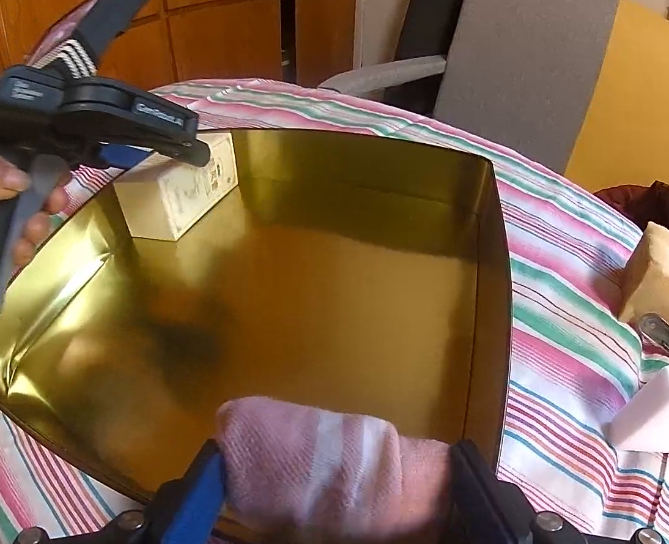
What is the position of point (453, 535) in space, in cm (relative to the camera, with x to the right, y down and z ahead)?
(3.6, 7.6, 8.7)

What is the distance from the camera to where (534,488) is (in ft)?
0.45

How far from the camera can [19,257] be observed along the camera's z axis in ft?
0.47

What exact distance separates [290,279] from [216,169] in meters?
0.13

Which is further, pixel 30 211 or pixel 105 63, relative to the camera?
pixel 105 63

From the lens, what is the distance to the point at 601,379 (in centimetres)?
18.0

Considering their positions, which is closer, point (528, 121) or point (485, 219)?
point (485, 219)

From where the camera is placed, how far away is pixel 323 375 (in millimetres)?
186

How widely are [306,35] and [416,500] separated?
1.28m

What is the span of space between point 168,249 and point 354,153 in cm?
15.9

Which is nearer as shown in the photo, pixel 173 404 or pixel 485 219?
pixel 173 404

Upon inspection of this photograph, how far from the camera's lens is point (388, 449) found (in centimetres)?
9.9

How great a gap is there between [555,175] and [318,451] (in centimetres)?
41.2

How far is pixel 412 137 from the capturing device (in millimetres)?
405

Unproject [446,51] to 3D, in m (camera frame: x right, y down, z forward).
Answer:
(0.305, -0.639, 0.903)

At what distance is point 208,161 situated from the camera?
0.27 metres

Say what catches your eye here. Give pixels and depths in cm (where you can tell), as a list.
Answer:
- carton [181, 191]: 25.8 cm
- rolled pink towel [334, 466]: 9.6 cm
- gold tin [487, 307]
- tan sponge block [668, 276]

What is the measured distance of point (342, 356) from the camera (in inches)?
7.64
